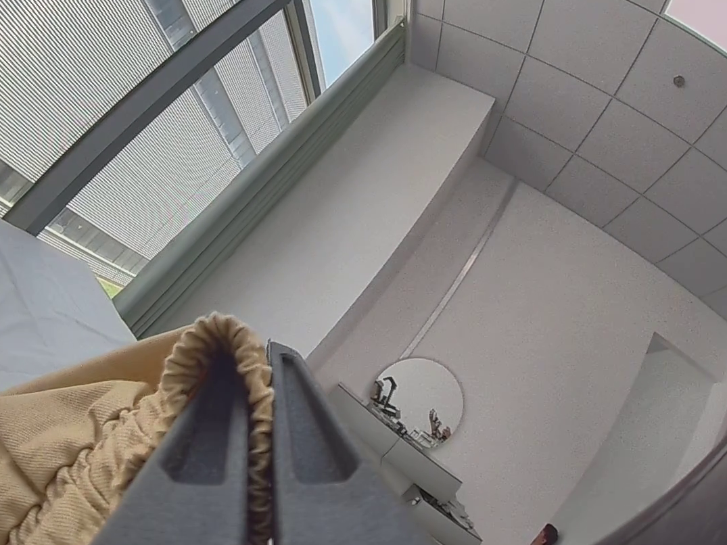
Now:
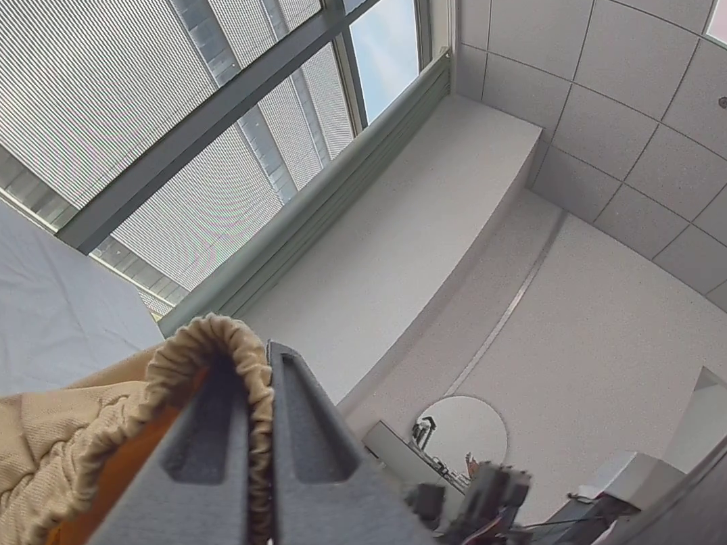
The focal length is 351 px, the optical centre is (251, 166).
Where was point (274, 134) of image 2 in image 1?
[233, 100]
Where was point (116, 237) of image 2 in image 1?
[74, 209]
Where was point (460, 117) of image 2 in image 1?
[419, 86]
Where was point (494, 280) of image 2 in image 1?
[449, 244]
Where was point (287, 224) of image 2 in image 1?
[244, 190]
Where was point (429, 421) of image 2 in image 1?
[389, 381]
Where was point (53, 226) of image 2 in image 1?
[9, 203]
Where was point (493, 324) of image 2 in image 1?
[447, 287]
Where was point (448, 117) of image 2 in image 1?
[406, 86]
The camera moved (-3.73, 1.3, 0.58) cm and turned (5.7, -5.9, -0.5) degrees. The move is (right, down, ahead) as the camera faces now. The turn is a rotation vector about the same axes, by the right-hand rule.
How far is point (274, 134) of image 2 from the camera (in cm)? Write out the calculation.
Match in image 1: (233, 100)
Lens distortion: small
Without the rotation = (233, 100) rotated by (-5.7, 5.9, 0.5) degrees = (270, 136)
Disparity in x = 270 - 274 = -4 px, too small to triangulate
Depth by eye ≈ 177.3 cm
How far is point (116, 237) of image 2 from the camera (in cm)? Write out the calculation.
Match in image 1: (74, 209)
Lens distortion: too large to triangulate
Depth by eye ≈ 141.5 cm
